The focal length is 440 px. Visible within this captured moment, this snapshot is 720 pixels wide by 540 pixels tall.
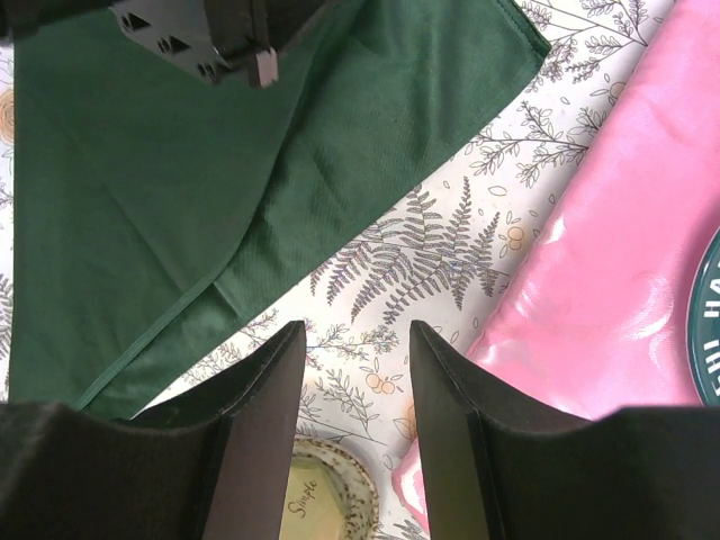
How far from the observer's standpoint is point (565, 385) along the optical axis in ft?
0.812

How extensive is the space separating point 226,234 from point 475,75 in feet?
0.597

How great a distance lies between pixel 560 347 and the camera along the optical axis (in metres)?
0.240

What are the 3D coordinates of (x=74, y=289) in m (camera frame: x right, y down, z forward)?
(-0.209, 0.011, 0.321)

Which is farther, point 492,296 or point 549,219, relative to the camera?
point 492,296

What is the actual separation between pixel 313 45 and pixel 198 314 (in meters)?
0.188

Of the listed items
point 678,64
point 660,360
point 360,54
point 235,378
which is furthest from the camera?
point 360,54

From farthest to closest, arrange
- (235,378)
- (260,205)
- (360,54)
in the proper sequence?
1. (260,205)
2. (360,54)
3. (235,378)

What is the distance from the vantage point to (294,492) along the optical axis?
239 mm

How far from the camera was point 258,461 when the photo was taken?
0.278 feet

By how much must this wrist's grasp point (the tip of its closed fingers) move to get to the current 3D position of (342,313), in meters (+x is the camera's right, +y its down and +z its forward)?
(-0.010, 0.005, 0.132)

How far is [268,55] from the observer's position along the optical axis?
0.402 ft

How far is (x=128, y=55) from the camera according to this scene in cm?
29.6

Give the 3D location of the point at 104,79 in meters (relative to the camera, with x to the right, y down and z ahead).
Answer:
(-0.177, -0.135, 0.301)

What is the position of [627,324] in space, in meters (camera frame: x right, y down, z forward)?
(0.146, 0.027, 0.240)

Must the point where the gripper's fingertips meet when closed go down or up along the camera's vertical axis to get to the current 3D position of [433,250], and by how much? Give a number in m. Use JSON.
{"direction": "up", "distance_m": 0.034}

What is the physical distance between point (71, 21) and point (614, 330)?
1.318 ft

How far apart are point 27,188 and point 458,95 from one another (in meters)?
0.312

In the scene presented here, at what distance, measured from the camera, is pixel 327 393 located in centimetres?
28.8

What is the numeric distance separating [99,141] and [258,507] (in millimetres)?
308

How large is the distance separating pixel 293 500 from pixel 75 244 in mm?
237

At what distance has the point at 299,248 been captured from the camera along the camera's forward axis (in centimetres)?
28.3

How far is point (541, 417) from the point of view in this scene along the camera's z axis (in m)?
0.072

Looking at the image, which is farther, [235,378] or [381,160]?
[381,160]

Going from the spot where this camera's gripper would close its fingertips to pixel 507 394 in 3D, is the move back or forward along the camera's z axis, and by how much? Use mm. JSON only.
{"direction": "back", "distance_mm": 63}

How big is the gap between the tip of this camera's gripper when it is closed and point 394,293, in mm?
127

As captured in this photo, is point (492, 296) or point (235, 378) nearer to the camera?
point (235, 378)
